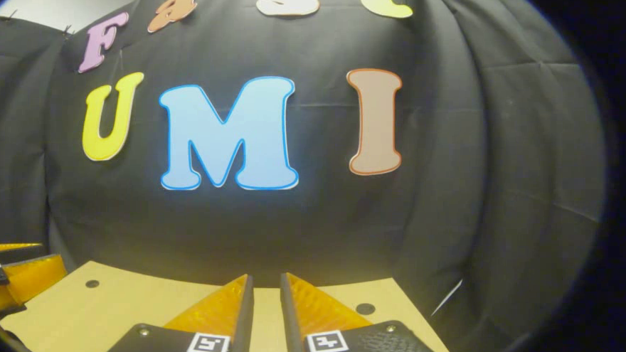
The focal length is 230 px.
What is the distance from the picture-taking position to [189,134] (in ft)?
1.661

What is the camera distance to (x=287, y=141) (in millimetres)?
537

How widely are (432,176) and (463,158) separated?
4.60 inches

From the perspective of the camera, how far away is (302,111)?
21.19 inches

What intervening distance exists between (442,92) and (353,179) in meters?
0.405

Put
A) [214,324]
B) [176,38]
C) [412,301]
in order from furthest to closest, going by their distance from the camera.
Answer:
[412,301]
[176,38]
[214,324]

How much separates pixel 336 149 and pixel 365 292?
0.476 m

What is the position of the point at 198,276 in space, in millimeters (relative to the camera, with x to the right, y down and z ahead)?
(-337, 360, 577)

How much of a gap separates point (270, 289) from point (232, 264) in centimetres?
15.5

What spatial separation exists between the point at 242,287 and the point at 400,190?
0.557m

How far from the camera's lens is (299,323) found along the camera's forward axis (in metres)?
0.083

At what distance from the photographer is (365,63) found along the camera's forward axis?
54.9 cm

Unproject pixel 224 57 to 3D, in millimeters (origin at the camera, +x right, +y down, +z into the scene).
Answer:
(-229, -381, 522)

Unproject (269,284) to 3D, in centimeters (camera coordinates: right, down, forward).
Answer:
(-11.5, 36.8, 60.5)

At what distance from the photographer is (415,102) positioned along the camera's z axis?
570 mm

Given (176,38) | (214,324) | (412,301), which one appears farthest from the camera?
(412,301)

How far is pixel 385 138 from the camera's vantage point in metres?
0.567

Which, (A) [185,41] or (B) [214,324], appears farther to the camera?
(A) [185,41]

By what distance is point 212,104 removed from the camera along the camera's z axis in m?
0.519

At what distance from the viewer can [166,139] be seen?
1.686 ft

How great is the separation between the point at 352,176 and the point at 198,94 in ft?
1.540

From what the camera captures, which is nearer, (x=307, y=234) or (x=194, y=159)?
(x=194, y=159)

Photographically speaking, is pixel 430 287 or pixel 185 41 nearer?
pixel 185 41
